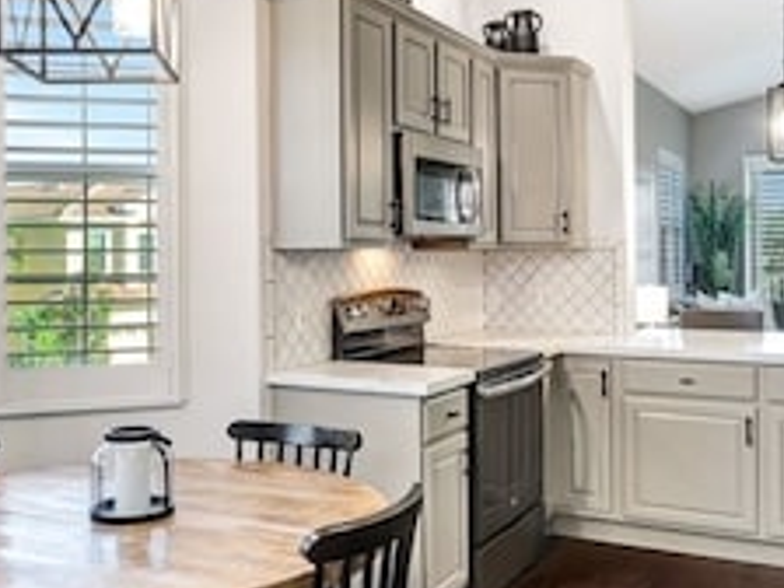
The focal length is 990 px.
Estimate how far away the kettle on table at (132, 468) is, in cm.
216.2
